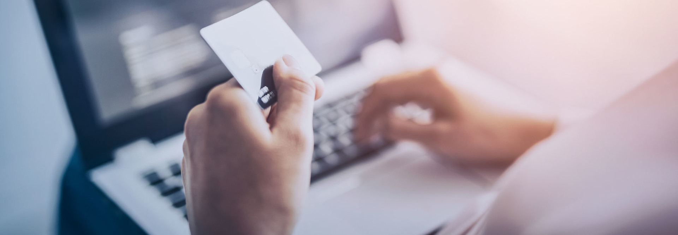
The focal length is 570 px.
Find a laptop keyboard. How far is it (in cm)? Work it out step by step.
Location: (325, 149)
Endpoints: (158, 190), (386, 141)
Size in pixels = √((386 - 158)² + (190 - 141)²) = 233 px
Physical size ≈ 24.0 cm
Distance = focal length × physical size / size in pixels = 570 × 24.0 / 233 = 58.7 cm
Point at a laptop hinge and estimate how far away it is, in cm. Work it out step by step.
Location: (134, 151)
Endpoints: (113, 158), (154, 144)
Size in pixels = √((154 - 113)² + (158 - 144)²) = 43 px
Physical size ≈ 4.2 cm
Distance = focal length × physical size / size in pixels = 570 × 4.2 / 43 = 55.7 cm
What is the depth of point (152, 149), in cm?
55.8
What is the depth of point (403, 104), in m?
0.646
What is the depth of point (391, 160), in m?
0.584
